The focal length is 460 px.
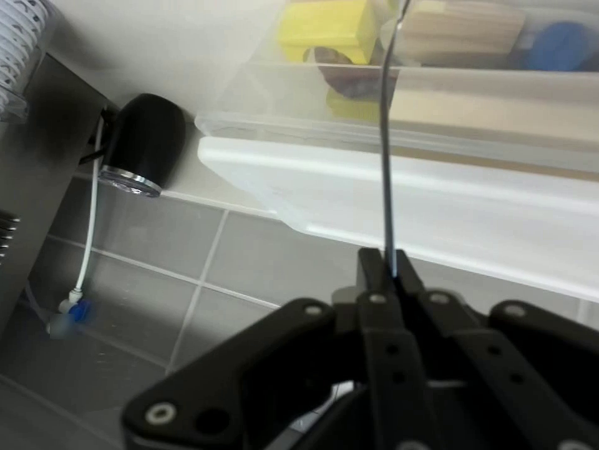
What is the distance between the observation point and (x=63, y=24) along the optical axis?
18.80 inches

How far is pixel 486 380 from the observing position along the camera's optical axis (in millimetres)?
88

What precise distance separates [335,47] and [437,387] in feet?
0.850

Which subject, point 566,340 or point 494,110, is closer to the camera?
point 566,340

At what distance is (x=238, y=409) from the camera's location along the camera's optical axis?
0.288 feet

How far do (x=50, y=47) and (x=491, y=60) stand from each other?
1.641ft

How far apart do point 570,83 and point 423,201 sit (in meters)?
0.100

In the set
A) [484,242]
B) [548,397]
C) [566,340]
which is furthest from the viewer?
[484,242]

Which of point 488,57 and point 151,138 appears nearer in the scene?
point 488,57

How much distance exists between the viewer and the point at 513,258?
1.144 ft

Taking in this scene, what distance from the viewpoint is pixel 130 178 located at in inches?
21.89

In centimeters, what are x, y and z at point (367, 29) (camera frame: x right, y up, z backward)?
(4.4, 12.8, -30.2)

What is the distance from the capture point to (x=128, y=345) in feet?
1.907

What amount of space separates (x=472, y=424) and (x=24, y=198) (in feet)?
2.048

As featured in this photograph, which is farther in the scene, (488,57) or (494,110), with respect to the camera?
(488,57)

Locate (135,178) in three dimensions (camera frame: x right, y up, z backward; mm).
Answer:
(-200, 57, -556)

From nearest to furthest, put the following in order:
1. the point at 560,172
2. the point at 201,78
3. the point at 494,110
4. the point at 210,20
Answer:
the point at 560,172
the point at 494,110
the point at 210,20
the point at 201,78

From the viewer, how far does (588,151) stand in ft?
0.794

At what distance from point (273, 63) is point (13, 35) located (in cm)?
27.3

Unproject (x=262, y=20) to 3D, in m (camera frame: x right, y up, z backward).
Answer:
(-0.029, 0.160, -0.358)

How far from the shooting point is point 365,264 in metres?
0.155

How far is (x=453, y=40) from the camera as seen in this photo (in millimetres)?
295

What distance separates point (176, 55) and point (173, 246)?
0.247 meters
